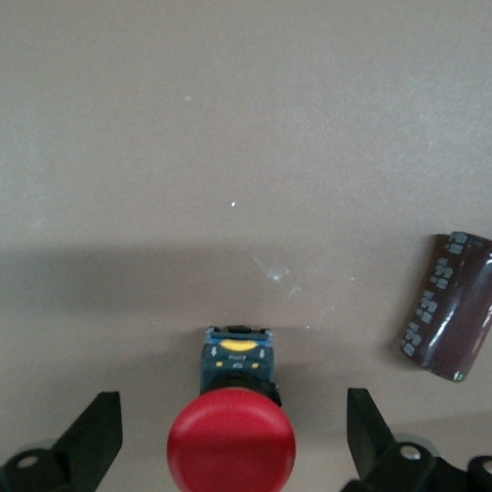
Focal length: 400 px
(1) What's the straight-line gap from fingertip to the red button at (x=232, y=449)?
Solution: 4.9 cm
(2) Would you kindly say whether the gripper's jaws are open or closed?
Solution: The gripper's jaws are open, with a gap between them.
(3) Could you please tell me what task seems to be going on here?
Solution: Gripping or pressing a red button
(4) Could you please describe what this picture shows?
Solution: A black two-fingered gripper is held over a plain greyish-beige surface, with a round red button on a dark blue base between its jaws and a dark brown cylinder with pale markings at the right.
